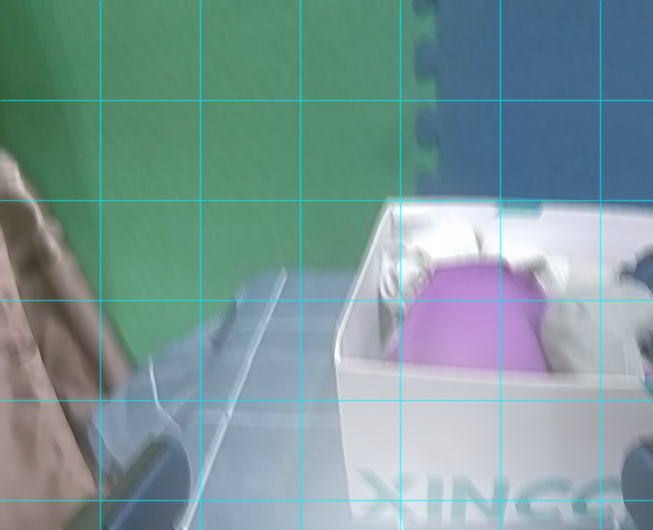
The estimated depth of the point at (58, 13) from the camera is five hundred forty-eight millimetres.
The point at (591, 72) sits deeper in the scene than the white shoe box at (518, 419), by two hundred forty millimetres.
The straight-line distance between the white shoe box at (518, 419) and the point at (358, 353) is ninety-four millimetres.
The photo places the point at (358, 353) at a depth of two hundred seventy-one millimetres.
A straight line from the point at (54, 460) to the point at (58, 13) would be five hundred fifty-seven millimetres long.
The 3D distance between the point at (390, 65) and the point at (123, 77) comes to three hundred twenty-six millimetres.
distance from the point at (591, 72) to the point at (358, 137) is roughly two hundred fifty-six millimetres
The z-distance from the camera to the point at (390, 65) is five hundred two millimetres.
